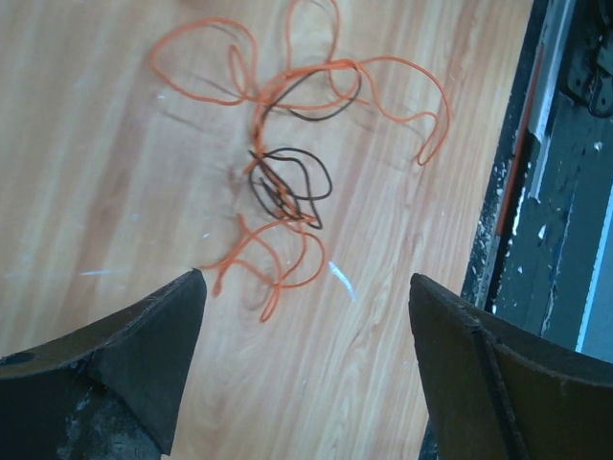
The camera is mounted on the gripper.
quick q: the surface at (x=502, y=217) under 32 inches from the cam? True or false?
true
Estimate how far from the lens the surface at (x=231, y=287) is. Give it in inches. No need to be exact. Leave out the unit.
10
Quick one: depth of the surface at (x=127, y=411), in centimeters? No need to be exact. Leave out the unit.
9
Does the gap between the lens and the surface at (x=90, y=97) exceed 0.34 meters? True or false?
false
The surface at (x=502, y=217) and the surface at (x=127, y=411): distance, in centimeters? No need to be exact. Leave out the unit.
34
